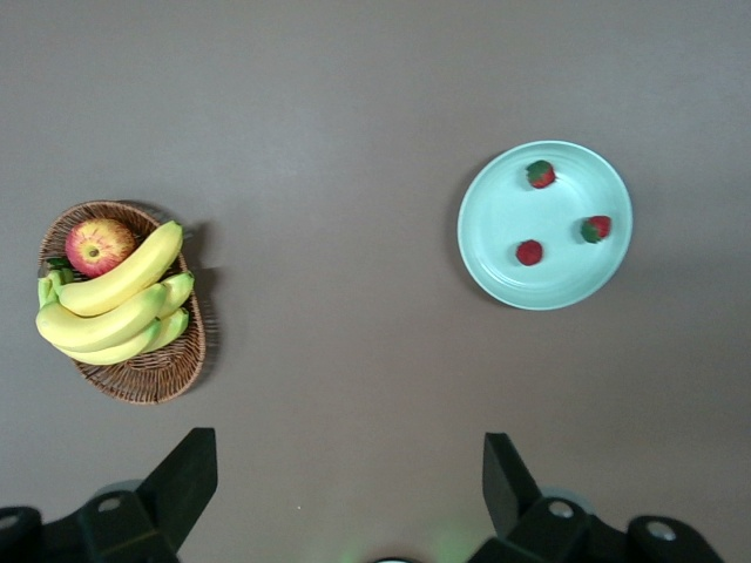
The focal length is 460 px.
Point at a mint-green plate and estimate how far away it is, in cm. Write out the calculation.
Pixel: (505, 214)
Edges: (458, 225), (631, 225)
Apparent span = 631 − 458 = 173 px
Real span ≈ 20.1 cm
Depth = focal length × real span ÷ apparent span = 460 × 20.1 ÷ 173 = 53.4 cm
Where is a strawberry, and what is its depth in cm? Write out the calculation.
Pixel: (541, 175)
Edges: (528, 180), (553, 167)
Apparent span = √((553 − 528)² + (180 − 167)²) = 28 px
Real span ≈ 3.0 cm
Depth = focal length × real span ÷ apparent span = 460 × 3.0 ÷ 28 = 49.3 cm
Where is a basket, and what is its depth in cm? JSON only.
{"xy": [153, 378], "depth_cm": 63.5}
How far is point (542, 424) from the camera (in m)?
0.614
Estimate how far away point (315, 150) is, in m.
0.559
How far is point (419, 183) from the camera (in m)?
0.557
